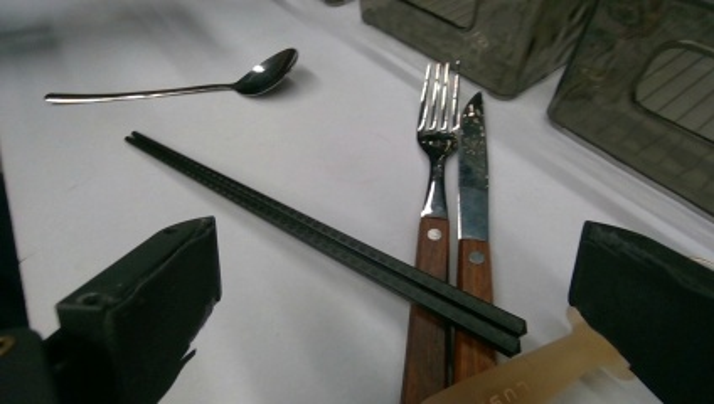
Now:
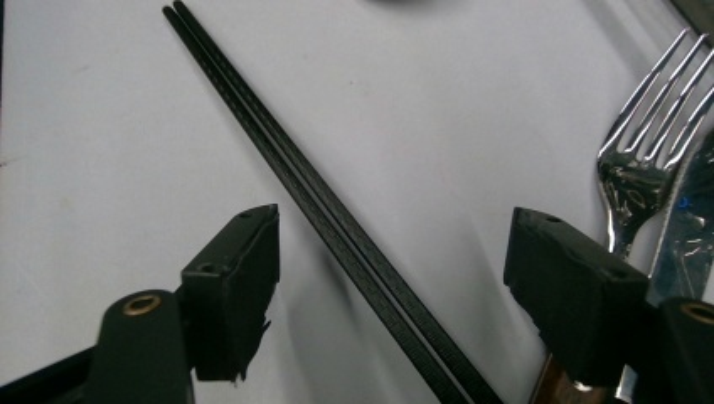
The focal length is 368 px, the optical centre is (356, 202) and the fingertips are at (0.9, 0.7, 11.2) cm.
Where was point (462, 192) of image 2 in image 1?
[345, 176]
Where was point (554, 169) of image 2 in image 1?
[395, 149]
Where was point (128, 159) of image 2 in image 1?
[120, 226]
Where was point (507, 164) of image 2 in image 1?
[367, 155]
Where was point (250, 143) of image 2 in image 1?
[206, 191]
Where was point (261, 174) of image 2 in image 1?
[218, 207]
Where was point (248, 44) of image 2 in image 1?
[188, 142]
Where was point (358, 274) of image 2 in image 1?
[314, 237]
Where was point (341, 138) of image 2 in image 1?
[264, 172]
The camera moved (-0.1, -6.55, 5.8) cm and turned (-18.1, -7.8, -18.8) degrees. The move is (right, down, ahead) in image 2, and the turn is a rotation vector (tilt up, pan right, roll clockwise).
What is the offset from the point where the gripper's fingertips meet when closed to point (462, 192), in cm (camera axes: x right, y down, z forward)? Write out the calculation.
Match in image 1: (345, 176)
Lens distortion: small
Corrected for the turn = (345, 176) rotated by (18.1, 7.8, 18.8) degrees = (426, 60)
Parallax in y = 60 - 192 = -132 px
Pixels from centre = 60 - 202 = -142 px
Depth = (focal length * move down - pixels from centre * move ahead) / parallax = (368 * (-6.55) - (-142) * 5.8) / (-132) = (-2410.4 - (-823.6)) / (-132) = -1586.8 / (-132) = 12.0 cm
Right of the camera = (x - centre x) * depth / focal length = (462 - 356) * 12.0 / 368 = 3.5 cm
Down from the camera = (y - centre y) * depth / focal length = (192 - 202) * 12.0 / 368 = -0.3 cm
From the fingertips = (right, down, depth) - fingertips = (3.5, -0.3, 12.0) - (0.9, 0.7, 11.2) = (2.6, -1.0, 0.8) cm
Between the fingers? maybe
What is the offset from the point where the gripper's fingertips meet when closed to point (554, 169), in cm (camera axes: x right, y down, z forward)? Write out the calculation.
Match in image 1: (395, 149)
Lens distortion: small
Corrected for the turn = (395, 149) rotated by (18.1, 7.8, 18.8) degrees = (490, 46)
Parallax in y = 46 - 169 = -123 px
Pixels from centre = 46 - 202 = -156 px
Depth = (focal length * move down - pixels from centre * move ahead) / parallax = (368 * (-6.55) - (-156) * 5.8) / (-123) = (-2410.4 - (-904.8)) / (-123) = -1505.6 / (-123) = 12.2 cm
Right of the camera = (x - centre x) * depth / focal length = (554 - 356) * 12.2 / 368 = 6.6 cm
Down from the camera = (y - centre y) * depth / focal length = (169 - 202) * 12.2 / 368 = -1.1 cm
From the fingertips = (right, down, depth) - fingertips = (6.6, -1.1, 12.2) - (0.9, 0.7, 11.2) = (5.7, -1.8, 1.0) cm
Between the fingers? no
